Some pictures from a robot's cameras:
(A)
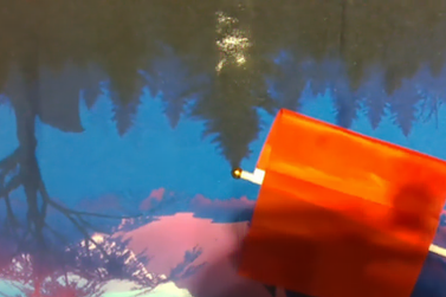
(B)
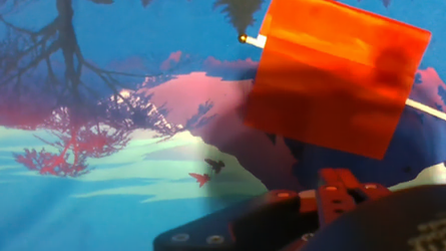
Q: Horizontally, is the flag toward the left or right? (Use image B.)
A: right
